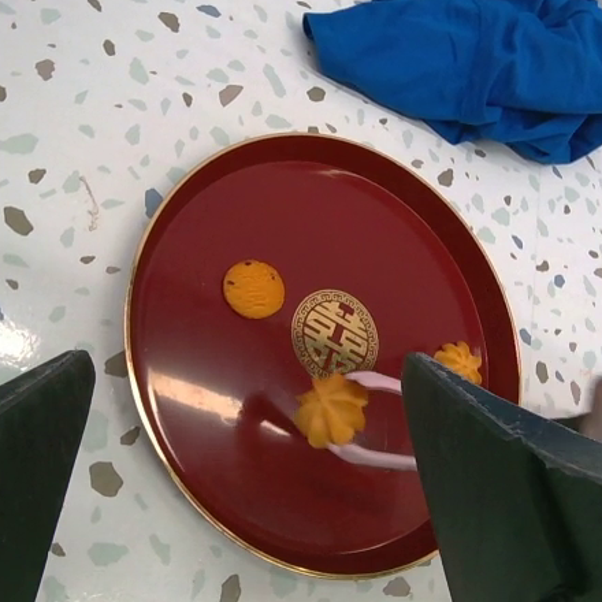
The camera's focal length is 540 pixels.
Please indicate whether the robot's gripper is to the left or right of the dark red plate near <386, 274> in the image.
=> left
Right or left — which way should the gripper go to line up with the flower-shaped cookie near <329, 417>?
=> right
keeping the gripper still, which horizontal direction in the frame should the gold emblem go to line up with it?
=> left
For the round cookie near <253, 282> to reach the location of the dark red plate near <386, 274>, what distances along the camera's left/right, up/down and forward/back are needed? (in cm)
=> right 10.1, up 0.6, forward 5.8
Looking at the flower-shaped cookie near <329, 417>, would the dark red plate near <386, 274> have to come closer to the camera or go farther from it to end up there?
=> closer
